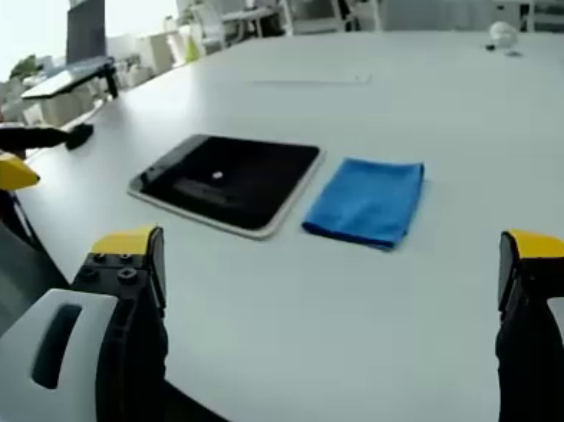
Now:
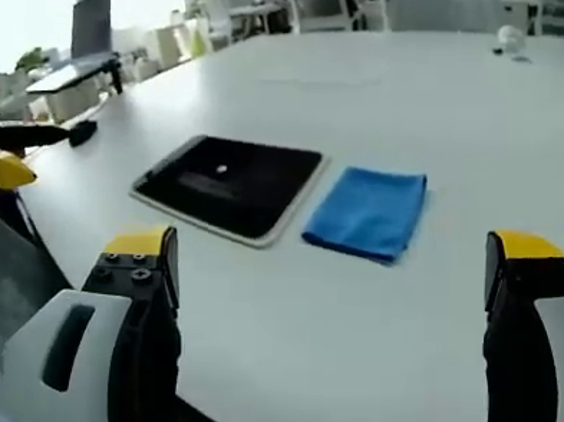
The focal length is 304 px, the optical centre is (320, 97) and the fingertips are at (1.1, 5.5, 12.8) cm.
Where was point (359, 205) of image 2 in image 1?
[357, 194]
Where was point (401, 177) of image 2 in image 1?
[398, 166]
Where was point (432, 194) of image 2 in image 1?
[430, 182]
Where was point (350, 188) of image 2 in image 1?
[349, 179]
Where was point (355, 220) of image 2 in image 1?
[354, 209]
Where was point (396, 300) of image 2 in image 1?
[396, 287]
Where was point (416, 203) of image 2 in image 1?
[415, 190]
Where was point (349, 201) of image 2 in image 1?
[347, 191]
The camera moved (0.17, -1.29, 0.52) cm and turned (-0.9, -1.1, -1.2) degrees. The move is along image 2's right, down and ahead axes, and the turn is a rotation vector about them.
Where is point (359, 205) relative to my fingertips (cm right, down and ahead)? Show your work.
Match in image 1: (357, 194)
Lens distortion: too large to triangulate
Depth ≈ 28.2 cm
Right of the camera ≈ 3.7 cm
Down from the camera ≈ 10.5 cm
From the fingertips = (right, down, depth) - fingertips = (3.7, 10.5, 28.2) - (1.1, 5.5, 12.8) = (2.6, 5.0, 15.4) cm
If I closed now, would that point be between the fingertips? no
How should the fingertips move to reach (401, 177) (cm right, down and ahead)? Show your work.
Match in image 1: (398, 166)
Lens distortion: small
Without the rotation = (398, 166) rotated by (0.9, 1.1, 1.2) degrees = (403, 163)
Shift in y = 163 - 177 = -14 px
Pixels from centre = 163 - 97 = 66 px
Depth = (focal length * move down - pixels from centre * move ahead) / shift = (304 * (-1.29) - 66 * 0.52) / (-14) = (-392.16 - 34.32) / (-14) = -426.48 / (-14) = 30.5 cm
Right of the camera ≈ 8.4 cm
Down from the camera ≈ 8.3 cm
From the fingertips = (right, down, depth) - fingertips = (8.4, 8.3, 30.5) - (1.1, 5.5, 12.8) = (7.3, 2.8, 17.7) cm
If I closed now, would that point be between the fingertips? no
